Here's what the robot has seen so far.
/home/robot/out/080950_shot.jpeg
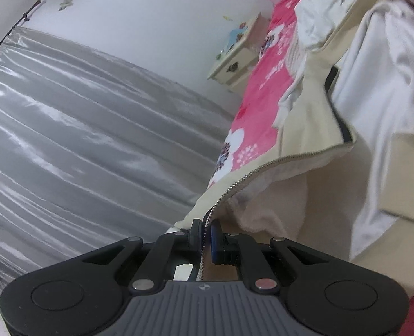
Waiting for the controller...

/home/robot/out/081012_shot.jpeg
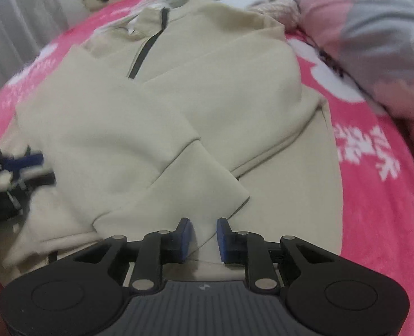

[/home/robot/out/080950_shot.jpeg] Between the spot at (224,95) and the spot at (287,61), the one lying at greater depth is the spot at (224,95).
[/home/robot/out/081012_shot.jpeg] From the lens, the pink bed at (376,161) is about 0.17 m away.
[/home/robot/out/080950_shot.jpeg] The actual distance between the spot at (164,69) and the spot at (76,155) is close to 0.89 m.
